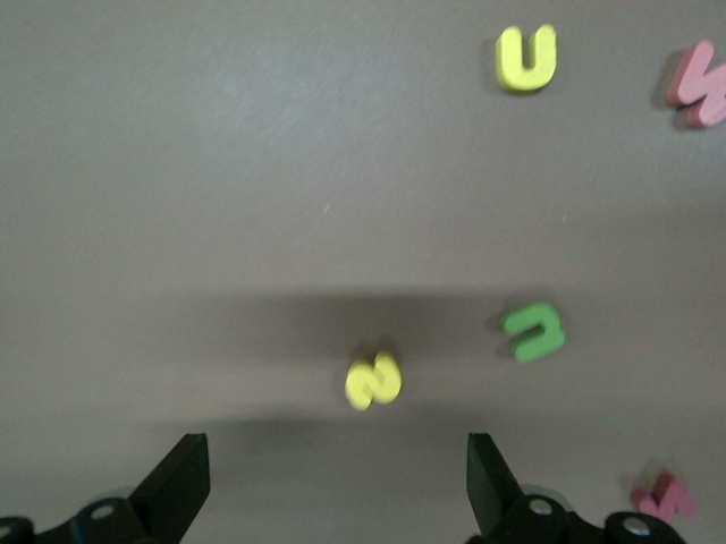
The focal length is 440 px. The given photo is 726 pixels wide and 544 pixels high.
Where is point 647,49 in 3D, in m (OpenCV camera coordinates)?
(0.123, -0.099, 0.190)

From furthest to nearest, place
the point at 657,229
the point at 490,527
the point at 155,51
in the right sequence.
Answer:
the point at 657,229, the point at 155,51, the point at 490,527

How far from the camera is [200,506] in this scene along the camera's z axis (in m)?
0.143

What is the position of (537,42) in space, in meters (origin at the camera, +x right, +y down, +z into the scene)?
(0.071, -0.097, 0.181)

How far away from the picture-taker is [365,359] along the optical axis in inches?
8.00

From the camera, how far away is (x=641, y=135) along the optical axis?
0.641 feet

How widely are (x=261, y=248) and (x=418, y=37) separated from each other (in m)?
0.112

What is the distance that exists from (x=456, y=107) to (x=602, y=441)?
6.92 inches

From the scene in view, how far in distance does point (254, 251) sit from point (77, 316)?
0.084m

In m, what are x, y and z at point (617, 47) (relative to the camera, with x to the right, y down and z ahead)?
(0.109, -0.100, 0.189)

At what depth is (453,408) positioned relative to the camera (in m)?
0.209

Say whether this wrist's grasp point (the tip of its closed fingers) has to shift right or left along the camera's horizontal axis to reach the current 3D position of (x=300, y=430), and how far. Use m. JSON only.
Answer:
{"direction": "left", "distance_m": 0.021}

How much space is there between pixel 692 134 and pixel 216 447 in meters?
0.261

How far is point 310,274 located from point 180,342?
66 millimetres

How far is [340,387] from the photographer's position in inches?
8.05

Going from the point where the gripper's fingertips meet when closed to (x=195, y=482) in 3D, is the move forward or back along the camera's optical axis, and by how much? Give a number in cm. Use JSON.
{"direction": "back", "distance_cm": 2.5}

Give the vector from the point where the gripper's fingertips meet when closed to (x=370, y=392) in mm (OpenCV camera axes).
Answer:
(12, -10, 35)

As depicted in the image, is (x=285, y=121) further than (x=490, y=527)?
Yes

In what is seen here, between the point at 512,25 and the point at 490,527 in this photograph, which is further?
the point at 512,25

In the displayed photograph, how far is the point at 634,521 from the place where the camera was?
96 millimetres

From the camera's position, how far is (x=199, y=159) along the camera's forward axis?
0.186m

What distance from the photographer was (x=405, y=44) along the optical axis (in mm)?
184

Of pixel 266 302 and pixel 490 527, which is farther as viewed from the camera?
pixel 266 302

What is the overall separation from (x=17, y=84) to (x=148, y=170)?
0.060 metres

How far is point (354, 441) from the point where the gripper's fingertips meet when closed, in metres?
0.048

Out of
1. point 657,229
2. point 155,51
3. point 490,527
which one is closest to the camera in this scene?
point 490,527

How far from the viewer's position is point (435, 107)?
18.9 centimetres
